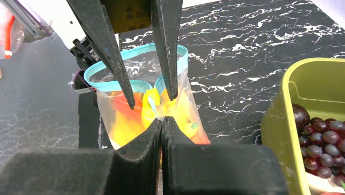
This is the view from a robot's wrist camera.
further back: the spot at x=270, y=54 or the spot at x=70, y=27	The spot at x=270, y=54
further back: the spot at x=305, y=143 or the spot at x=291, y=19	The spot at x=291, y=19
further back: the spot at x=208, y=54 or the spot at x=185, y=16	The spot at x=185, y=16
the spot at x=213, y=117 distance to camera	0.430 m
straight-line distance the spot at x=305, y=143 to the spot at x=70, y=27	0.513 m
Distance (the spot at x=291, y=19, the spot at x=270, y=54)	0.189 m
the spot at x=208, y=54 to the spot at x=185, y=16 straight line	0.200 m
